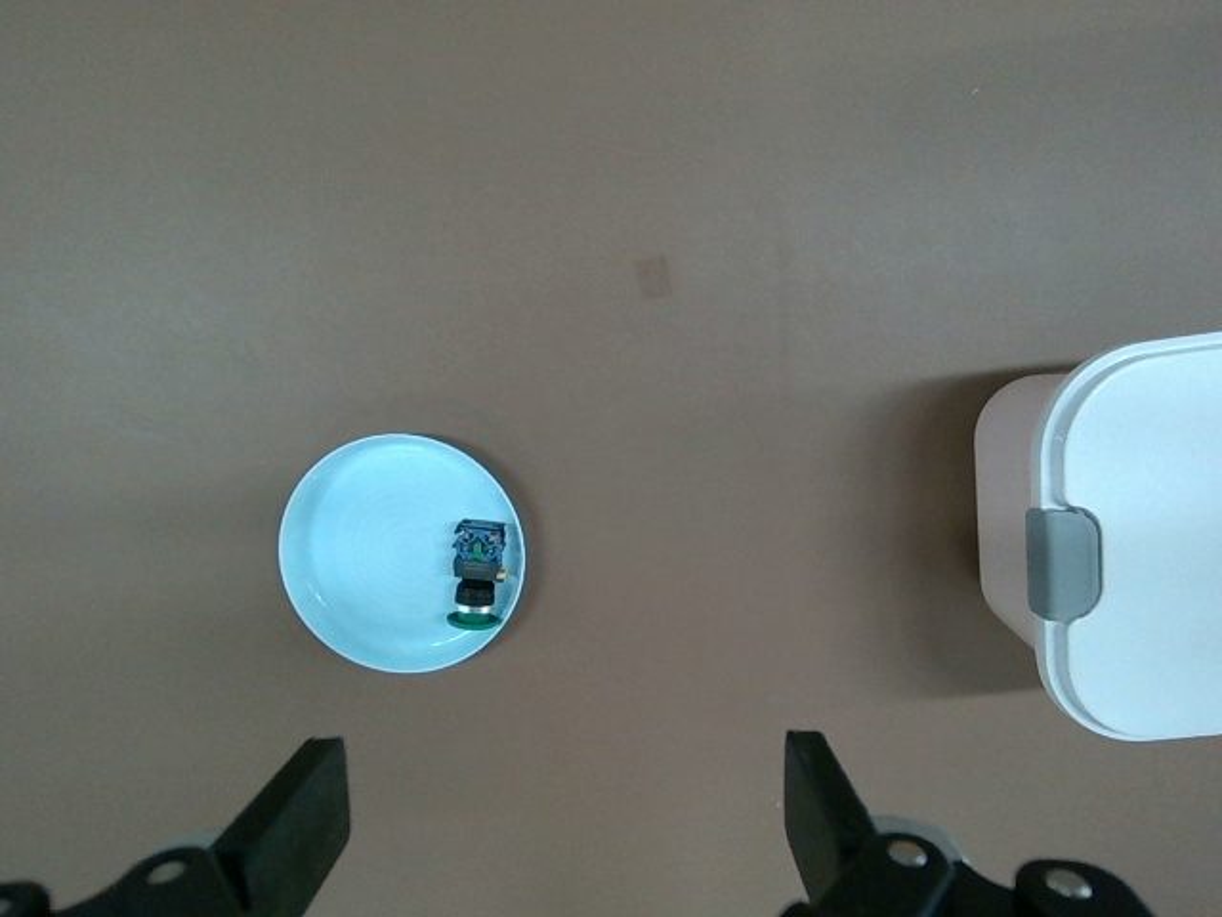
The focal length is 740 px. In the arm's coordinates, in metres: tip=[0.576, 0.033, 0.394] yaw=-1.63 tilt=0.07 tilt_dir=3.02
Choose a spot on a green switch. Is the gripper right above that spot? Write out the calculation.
Green switch: pixel (478, 570)
Where the gripper would land: (606, 465)
Offset right in the image ≈ -0.094 m
Offset up in the image ≈ -0.071 m
Image right, in the arm's axes = (cos(yaw), sin(yaw)) = (cos(-1.63), sin(-1.63)) = (-0.059, -0.998)
Image up, in the arm's axes = (-sin(yaw), cos(yaw)) = (0.998, -0.059)
Move = offset right · image right + offset up · image up = -0.094 · (-0.059, -0.998) + (-0.071) · (0.998, -0.059) = (-0.065, 0.098) m
New position = tip + move = (0.576, 0.033) + (-0.065, 0.098) = (0.511, 0.131) m
Distance to move = √((-0.065)² + 0.098²) = 0.118 m
Lined up (within 0.02 m)? 0.118 ≥ 0.02, so no
